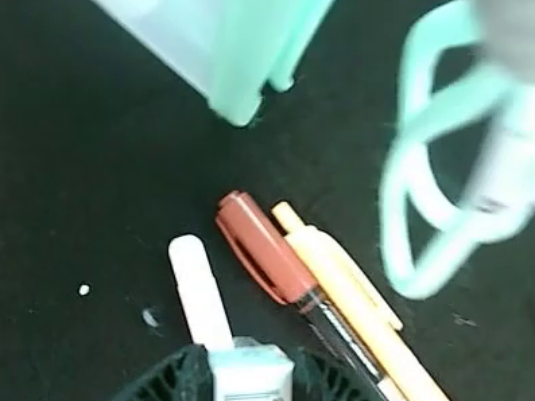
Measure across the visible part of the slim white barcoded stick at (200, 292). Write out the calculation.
Real size ≈ 1.4 cm
Opposite edges: (179, 299), (218, 288)
Apparent size = sqrt((218 - 179)^2 + (299 - 288)^2) = 41 px
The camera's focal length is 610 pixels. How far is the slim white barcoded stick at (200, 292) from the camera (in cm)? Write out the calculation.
Depth = focal length * real size / apparent size = 610 * 1.4 / 41 = 20.8 cm
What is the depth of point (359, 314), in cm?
21.3
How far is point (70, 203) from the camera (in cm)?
23.0
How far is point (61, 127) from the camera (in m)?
0.232
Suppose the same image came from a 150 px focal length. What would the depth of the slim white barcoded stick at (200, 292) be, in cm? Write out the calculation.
Depth = focal length * real size / apparent size = 150 * 1.4 / 41 = 5.1 cm
